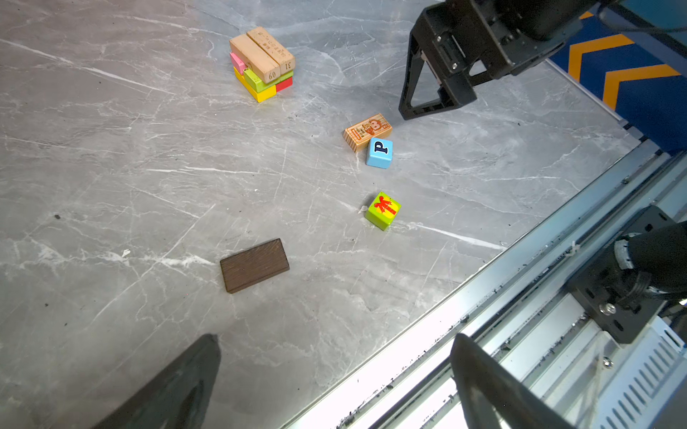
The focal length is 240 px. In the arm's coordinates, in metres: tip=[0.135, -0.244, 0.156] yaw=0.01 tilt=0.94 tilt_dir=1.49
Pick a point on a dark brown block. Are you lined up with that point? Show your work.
Dark brown block: at (254, 265)
Spot straight below the gripper: (312, 345)
Offset right in the picture ~ -0.058 m
Offset up in the picture ~ 0.064 m
Picture right, in the arm's axes = (cos(yaw), sin(yaw)) = (cos(0.01), sin(0.01)) = (1.000, 0.010)
Picture up, in the arm's axes = (-sin(yaw), cos(yaw)) = (-0.010, 1.000)
Move = offset right * picture right + offset up * picture up = -0.058 * (1.000, 0.010) + 0.064 * (-0.010, 1.000) = (-0.059, 0.063) m
Target = tip + move = (0.135, -0.244) + (-0.059, 0.063) = (0.076, -0.181) m
Distance to move = sqrt((-0.059)**2 + 0.063**2) = 0.086 m
Lined up (within 0.02 m)? 0.086 >= 0.02, so no
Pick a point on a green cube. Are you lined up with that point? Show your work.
Green cube: at (383, 210)
Spot straight below the gripper: (312, 345)
Offset right in the picture ~ 0.072 m
Offset up in the picture ~ 0.122 m
Picture right, in the arm's axes = (cos(yaw), sin(yaw)) = (cos(0.01), sin(0.01)) = (1.000, 0.010)
Picture up, in the arm's axes = (-sin(yaw), cos(yaw)) = (-0.010, 1.000)
Move = offset right * picture right + offset up * picture up = 0.072 * (1.000, 0.010) + 0.122 * (-0.010, 1.000) = (0.071, 0.123) m
Target = tip + move = (0.135, -0.244) + (0.071, 0.123) = (0.206, -0.121) m
Distance to move = sqrt(0.071**2 + 0.123**2) = 0.142 m
Lined up (within 0.02 m)? 0.142 >= 0.02, so no
